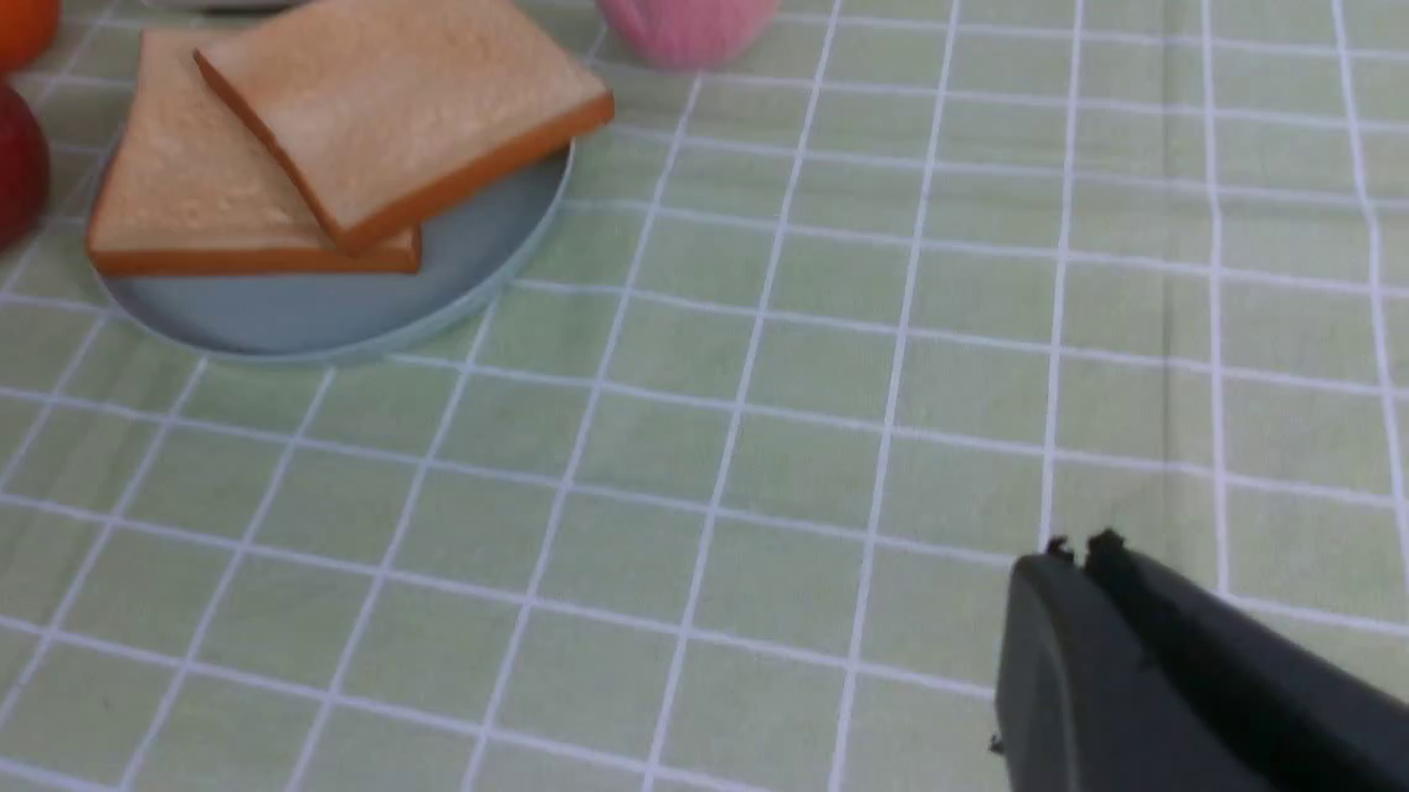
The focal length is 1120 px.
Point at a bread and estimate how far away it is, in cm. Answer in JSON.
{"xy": [401, 86], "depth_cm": 42.2}
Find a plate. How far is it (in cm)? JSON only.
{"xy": [342, 318], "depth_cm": 41.4}
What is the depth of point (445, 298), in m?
0.410
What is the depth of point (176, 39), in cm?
46.0
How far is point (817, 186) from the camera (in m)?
0.423
